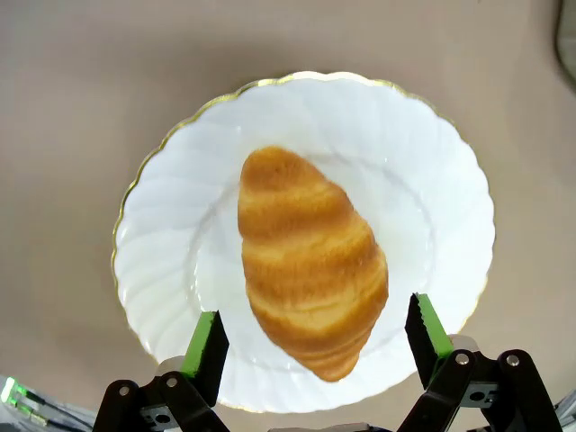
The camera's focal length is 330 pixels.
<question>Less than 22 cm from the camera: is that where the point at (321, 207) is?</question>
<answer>Yes.</answer>
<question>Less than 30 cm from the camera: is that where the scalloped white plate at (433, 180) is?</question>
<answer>Yes.</answer>
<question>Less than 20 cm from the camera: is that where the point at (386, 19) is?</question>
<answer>Yes.</answer>
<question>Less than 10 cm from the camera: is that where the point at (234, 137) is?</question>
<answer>No.</answer>
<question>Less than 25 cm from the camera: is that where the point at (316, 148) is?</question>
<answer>Yes.</answer>
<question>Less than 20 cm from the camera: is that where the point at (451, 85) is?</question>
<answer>Yes.</answer>
